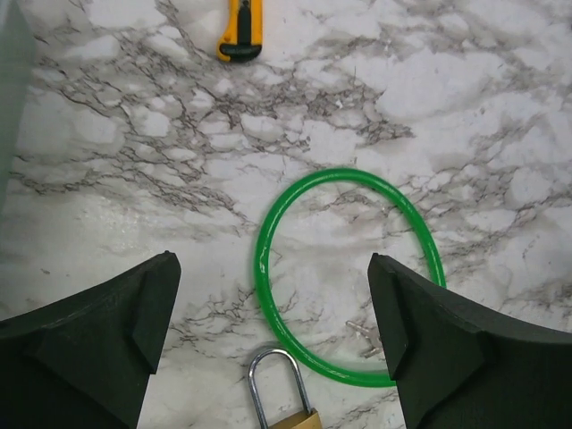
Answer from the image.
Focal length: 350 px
Input: Check the distance from my fingertips to the padlock at (284, 402).
Output: 21.8 centimeters
Input: how far sideways is the key at (371, 338) from the tool tip
Output: right 8.7 centimeters
Input: After going 3 centimeters forward, am I still short of the key at (371, 338)? (yes/no)
Output: yes
